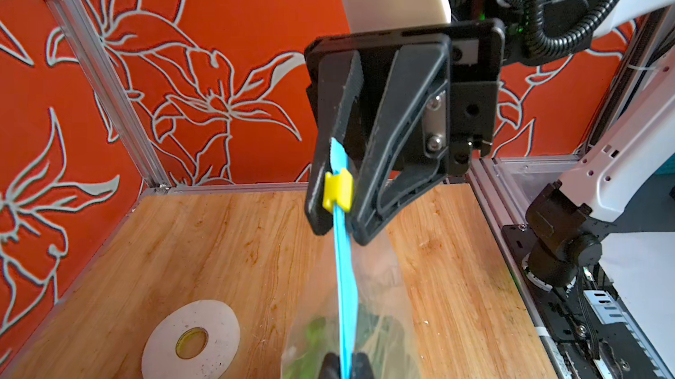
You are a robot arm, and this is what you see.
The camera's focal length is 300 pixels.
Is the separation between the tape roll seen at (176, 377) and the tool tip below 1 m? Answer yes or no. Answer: Yes
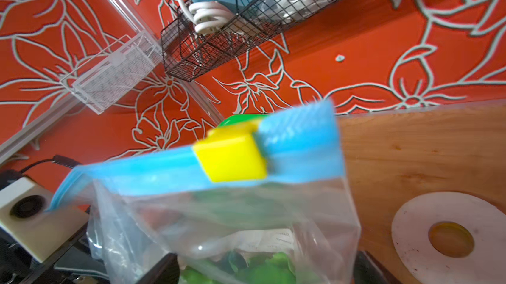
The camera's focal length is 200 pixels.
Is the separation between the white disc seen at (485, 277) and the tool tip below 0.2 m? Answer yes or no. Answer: No
